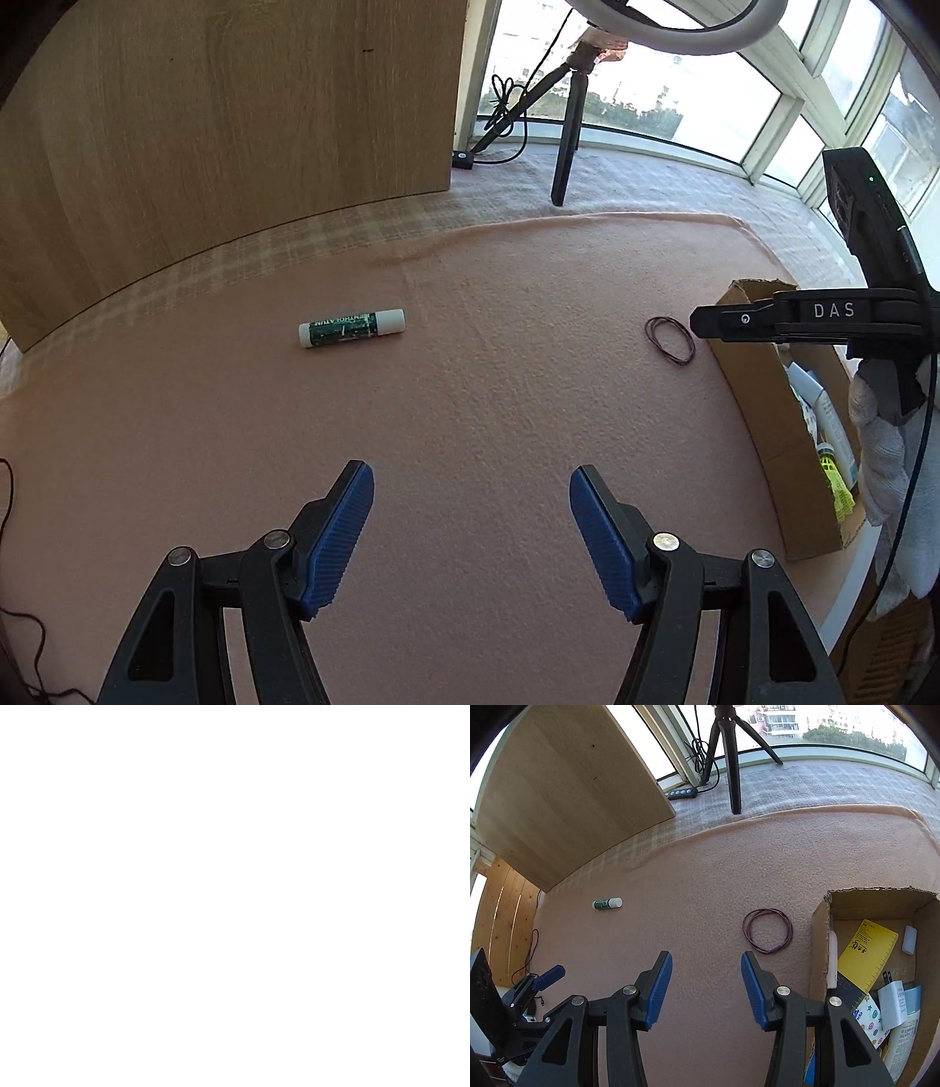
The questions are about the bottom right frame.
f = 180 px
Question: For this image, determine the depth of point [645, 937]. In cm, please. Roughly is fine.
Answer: 24 cm

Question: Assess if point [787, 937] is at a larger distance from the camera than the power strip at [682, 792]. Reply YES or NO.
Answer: NO

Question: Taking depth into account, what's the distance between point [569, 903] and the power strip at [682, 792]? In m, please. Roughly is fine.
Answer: 0.37 m

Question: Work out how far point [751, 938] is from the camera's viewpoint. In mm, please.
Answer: 191 mm

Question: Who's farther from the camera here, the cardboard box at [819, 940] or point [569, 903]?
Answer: point [569, 903]

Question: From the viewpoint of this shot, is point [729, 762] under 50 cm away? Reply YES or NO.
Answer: YES

